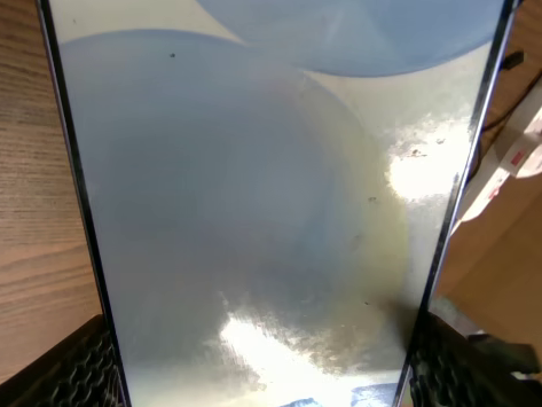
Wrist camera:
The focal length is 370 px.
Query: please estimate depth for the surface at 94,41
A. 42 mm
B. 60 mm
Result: B
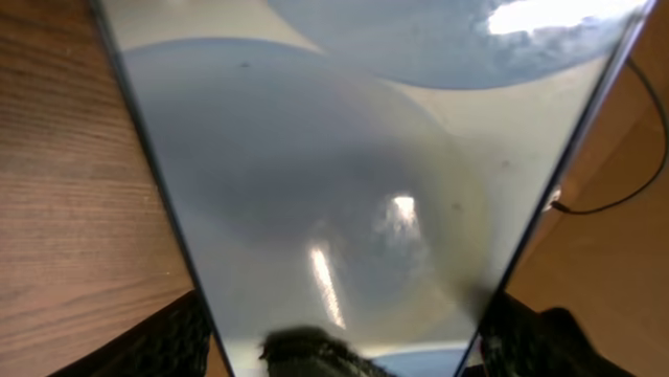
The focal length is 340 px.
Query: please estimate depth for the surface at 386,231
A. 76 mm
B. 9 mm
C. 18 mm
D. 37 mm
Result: A
